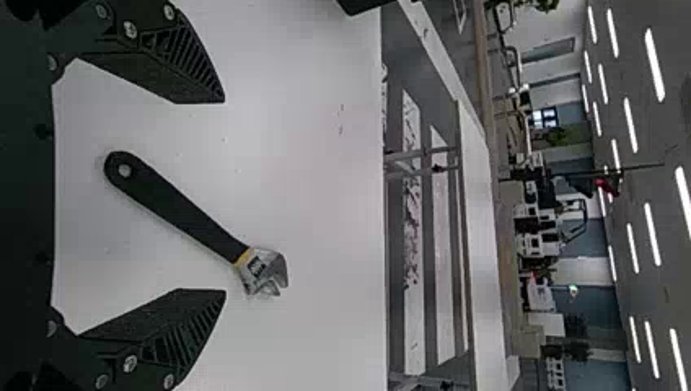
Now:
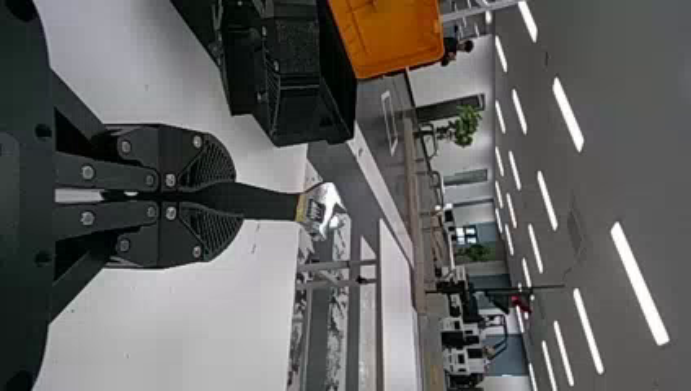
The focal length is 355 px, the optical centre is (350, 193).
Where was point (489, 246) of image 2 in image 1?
[572, 129]
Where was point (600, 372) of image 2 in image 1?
out of view
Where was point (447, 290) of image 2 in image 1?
[522, 177]
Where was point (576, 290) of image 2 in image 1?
[678, 169]
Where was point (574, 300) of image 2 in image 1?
[675, 179]
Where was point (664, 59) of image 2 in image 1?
out of view
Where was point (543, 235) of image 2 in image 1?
[643, 110]
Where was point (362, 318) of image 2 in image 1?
[436, 207]
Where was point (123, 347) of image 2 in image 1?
[238, 226]
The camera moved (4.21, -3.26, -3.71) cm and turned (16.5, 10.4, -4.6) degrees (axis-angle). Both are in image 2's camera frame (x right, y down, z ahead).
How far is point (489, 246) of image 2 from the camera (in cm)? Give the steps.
Same point in image 1: (572, 129)
Lens distortion: small
Without the rotation = (572, 129) rotated by (-16.5, -10.4, 4.6) degrees = (490, 247)
Disparity in x = 490 - 489 = 1 px, too small to triangulate
Depth ~ 1298.6 cm
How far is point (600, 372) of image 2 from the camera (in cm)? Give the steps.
Same point in image 1: out of view, so can't triangulate
Depth ~ 525.3 cm
